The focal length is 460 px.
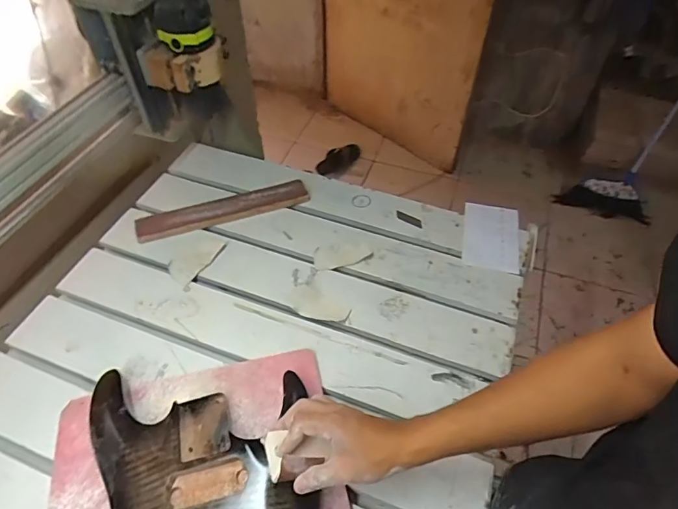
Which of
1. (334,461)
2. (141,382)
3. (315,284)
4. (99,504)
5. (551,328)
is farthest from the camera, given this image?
(551,328)

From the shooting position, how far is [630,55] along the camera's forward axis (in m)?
1.875

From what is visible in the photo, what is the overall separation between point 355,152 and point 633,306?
125.8 centimetres

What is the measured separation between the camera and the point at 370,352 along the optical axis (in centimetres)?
66.5

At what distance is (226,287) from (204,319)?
0.205ft

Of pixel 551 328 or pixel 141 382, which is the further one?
pixel 551 328

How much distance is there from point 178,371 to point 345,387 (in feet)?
0.764

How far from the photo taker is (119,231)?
0.782 metres

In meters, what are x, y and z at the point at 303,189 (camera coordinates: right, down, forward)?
(-0.065, -0.120, 0.846)

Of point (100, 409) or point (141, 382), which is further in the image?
point (141, 382)

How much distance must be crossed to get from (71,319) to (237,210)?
30.8 cm

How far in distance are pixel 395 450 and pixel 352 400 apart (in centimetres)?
16.1

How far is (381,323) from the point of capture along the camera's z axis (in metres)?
0.694

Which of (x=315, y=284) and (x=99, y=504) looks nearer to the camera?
(x=99, y=504)

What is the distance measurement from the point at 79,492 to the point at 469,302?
1.887ft

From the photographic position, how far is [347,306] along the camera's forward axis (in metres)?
0.711

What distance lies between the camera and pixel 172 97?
770 mm

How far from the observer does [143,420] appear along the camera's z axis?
58.1 centimetres

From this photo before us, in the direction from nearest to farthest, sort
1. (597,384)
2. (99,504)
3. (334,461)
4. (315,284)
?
(597,384) < (334,461) < (99,504) < (315,284)

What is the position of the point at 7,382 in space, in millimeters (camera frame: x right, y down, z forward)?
(-454, 175, 632)

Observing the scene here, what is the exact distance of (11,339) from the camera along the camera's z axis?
0.675 meters

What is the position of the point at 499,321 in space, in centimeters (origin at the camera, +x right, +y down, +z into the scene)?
(24.4, 10.2, 70.0)

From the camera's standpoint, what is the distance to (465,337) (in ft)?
2.240
